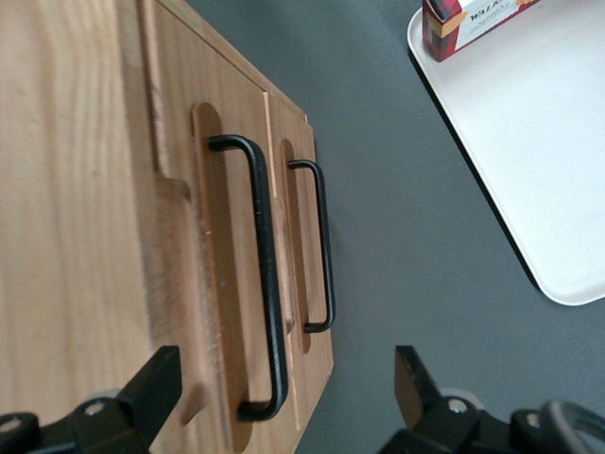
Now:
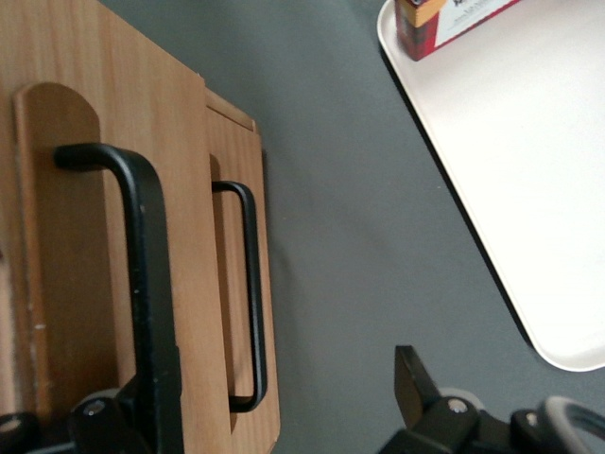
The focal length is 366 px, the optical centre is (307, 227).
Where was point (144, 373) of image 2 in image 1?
on the gripper
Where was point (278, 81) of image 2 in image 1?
[324, 82]
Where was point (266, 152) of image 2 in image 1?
[316, 139]
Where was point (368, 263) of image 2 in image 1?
[402, 227]
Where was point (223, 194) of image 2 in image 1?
[297, 170]
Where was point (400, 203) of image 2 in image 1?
[428, 178]
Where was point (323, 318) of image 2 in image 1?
[366, 274]
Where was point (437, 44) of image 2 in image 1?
[456, 48]
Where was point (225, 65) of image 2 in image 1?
[279, 70]
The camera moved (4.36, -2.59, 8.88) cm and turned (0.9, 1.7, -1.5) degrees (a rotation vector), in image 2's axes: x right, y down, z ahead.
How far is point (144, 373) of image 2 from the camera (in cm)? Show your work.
In image 1: it moves with the camera, so can't triangulate
Estimated depth ≈ 11.5 cm
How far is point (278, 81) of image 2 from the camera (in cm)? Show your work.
In image 1: (324, 82)
Lens distortion: small
With the camera's turn undone = (324, 82) rotated by (-0.9, -1.7, 1.5) degrees = (317, 89)
Parallax in x = 317 − 278 = 39 px
Pixels from centre = 317 − 307 = 10 px
Depth = (focal length × move right − pixels from centre × move ahead) ÷ parallax = (366 × 4.36 − 10 × 8.88) ÷ 39 = (1595.76 − 88.8) ÷ 39 = 1506.96 ÷ 39 = 38.6 cm
